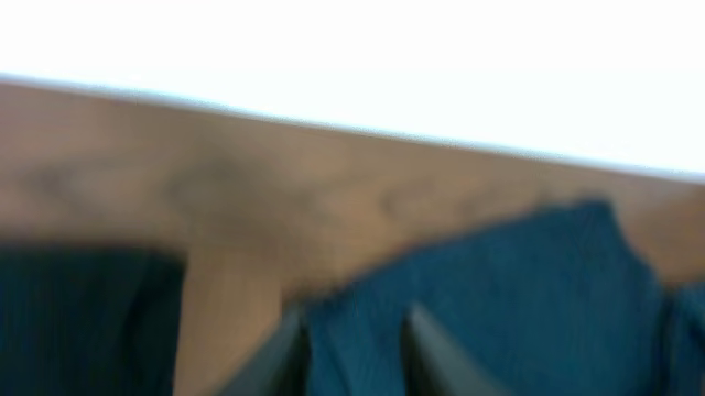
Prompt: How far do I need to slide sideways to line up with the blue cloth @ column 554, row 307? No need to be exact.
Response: Best guess: 22 centimeters right.

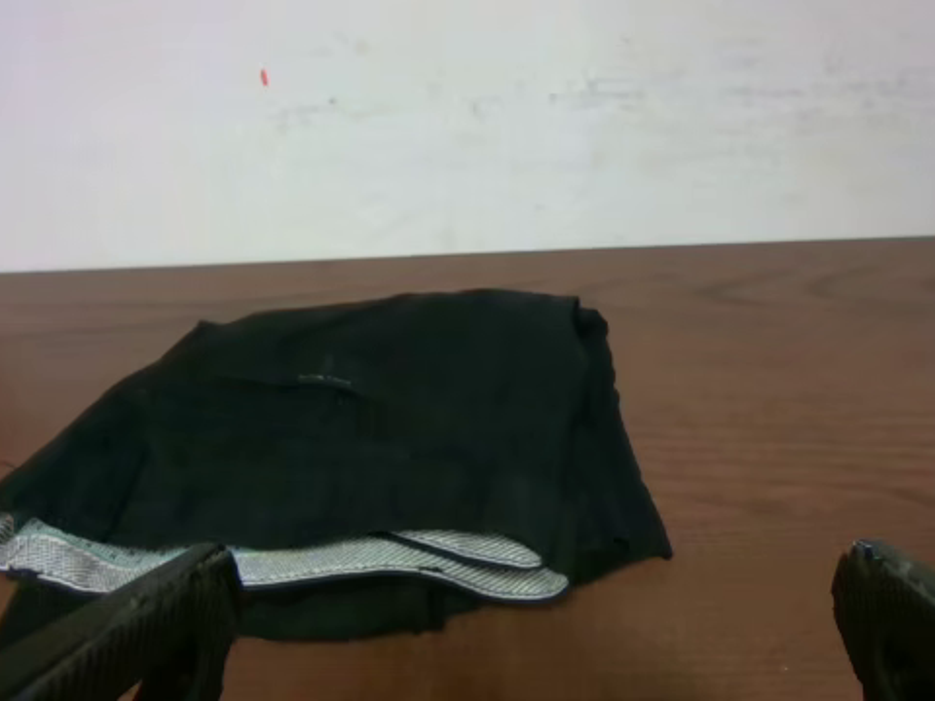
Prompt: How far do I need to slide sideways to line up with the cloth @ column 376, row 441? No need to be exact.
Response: Best guess: 8 centimeters left.

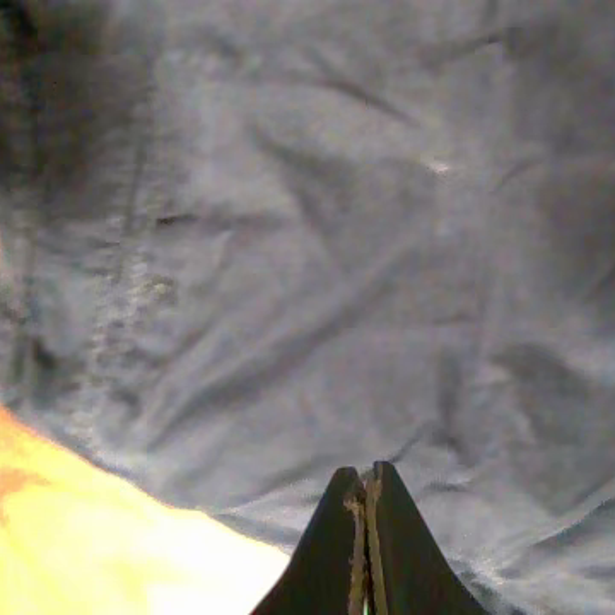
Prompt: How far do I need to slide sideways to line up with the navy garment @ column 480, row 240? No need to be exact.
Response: Best guess: 4 centimeters right.

